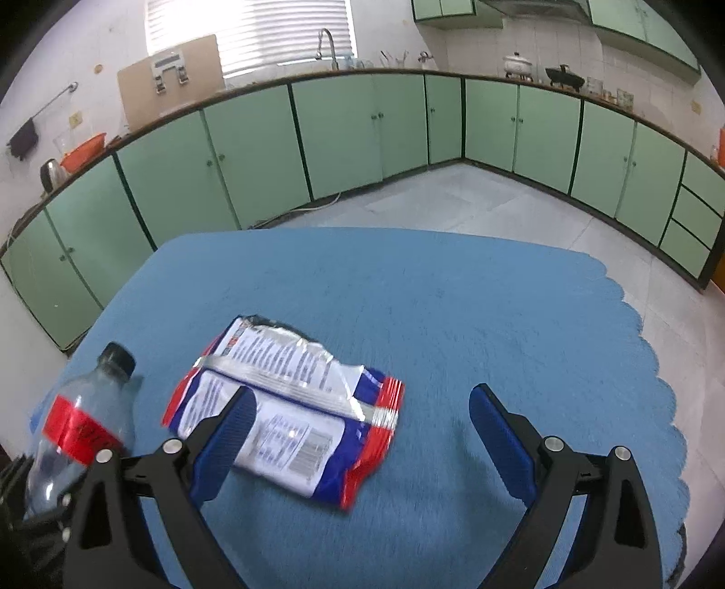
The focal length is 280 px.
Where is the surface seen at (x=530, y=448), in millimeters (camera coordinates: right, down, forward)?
(51, 43, 66)

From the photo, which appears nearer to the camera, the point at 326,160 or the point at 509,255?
the point at 509,255

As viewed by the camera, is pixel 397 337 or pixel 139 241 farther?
pixel 139 241

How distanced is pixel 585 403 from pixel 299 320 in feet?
0.619

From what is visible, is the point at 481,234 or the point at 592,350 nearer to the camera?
the point at 592,350

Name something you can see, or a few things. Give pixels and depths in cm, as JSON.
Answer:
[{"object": "snack wrapper", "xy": [290, 412], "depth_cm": 12.2}]

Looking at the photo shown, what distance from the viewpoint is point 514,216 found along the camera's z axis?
4.171 feet

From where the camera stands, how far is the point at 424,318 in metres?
0.174

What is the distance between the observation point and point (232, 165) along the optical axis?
106.5cm

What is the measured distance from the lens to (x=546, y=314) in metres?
0.159

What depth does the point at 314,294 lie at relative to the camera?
204 mm

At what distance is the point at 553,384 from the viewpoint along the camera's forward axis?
12.5cm

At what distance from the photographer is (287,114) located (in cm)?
106.1

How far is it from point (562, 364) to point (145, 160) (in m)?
1.401

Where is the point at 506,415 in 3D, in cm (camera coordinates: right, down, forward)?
(5.0, 3.7, 8.3)

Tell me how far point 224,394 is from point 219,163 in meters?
1.278

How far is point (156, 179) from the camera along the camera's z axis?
87.0 centimetres

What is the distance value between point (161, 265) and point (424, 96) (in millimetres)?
1840
